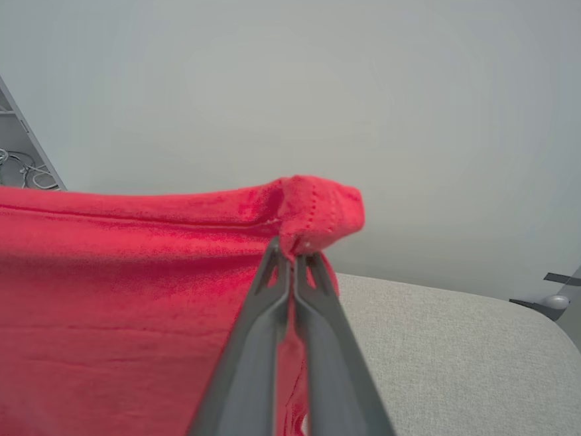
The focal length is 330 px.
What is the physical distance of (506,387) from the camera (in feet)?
1.203

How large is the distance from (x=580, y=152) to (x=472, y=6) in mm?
251

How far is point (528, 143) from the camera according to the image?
17.86 inches

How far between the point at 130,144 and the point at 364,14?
515mm

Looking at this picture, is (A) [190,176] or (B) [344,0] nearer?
(B) [344,0]

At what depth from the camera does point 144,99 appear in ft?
1.921

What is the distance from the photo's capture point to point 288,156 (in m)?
0.577

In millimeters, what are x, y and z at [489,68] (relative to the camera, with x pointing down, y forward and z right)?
(-190, 410, 251)

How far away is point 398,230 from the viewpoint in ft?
2.012

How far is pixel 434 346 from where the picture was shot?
1.322 feet

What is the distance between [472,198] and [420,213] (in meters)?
0.083

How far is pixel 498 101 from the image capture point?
0.431 metres

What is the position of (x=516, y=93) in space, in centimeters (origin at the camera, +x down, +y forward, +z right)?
(-16.0, 41.9, 29.2)

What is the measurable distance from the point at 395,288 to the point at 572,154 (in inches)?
11.96

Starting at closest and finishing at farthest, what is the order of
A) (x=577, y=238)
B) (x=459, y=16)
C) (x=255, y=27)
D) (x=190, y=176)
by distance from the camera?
(x=459, y=16), (x=255, y=27), (x=577, y=238), (x=190, y=176)

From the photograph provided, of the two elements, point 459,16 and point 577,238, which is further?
point 577,238

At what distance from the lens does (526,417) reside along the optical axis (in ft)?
1.126
